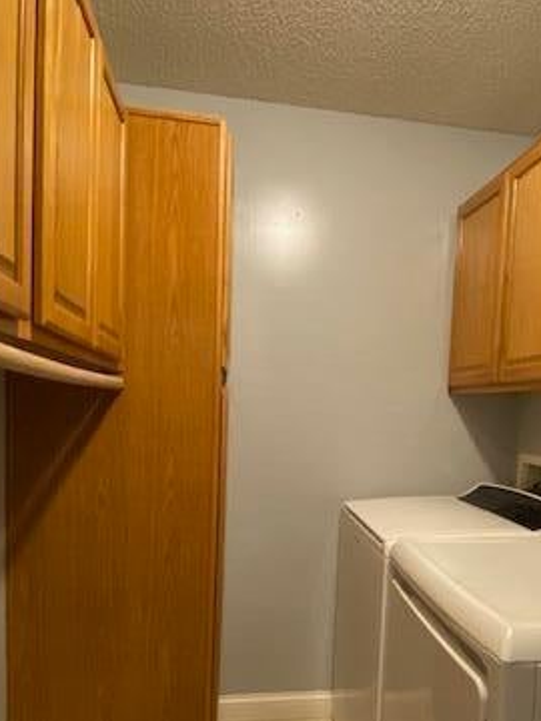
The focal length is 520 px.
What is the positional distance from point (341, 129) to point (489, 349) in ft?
3.54

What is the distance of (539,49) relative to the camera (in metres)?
1.76

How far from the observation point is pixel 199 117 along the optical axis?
1.69 m

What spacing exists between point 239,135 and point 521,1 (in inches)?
40.7

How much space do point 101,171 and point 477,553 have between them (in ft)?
4.14

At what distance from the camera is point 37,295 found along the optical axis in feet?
3.03

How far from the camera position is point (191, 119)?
1.69 m

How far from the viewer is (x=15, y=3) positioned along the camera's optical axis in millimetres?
883

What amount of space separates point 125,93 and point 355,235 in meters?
0.99

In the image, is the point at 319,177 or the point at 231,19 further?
the point at 319,177

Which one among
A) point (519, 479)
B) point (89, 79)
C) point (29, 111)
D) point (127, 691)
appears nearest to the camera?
point (29, 111)

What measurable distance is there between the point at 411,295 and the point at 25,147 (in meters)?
1.62

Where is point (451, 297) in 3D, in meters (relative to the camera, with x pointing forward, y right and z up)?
(2.20, 0.77, 0.25)

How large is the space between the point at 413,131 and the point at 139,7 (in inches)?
42.6

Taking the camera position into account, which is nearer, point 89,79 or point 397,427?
point 89,79

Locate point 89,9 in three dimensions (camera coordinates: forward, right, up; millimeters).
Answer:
(1282, -368, 714)

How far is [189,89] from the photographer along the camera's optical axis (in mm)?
2177

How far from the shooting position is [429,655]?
3.08 ft

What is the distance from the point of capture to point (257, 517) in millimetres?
2054

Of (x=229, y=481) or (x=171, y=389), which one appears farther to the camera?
(x=229, y=481)

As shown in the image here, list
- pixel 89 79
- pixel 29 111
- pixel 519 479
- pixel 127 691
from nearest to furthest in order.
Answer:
pixel 29 111 < pixel 89 79 < pixel 127 691 < pixel 519 479

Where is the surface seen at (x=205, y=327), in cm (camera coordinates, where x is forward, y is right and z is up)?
(163, -19, 8)

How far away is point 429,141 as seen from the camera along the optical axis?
88.8 inches
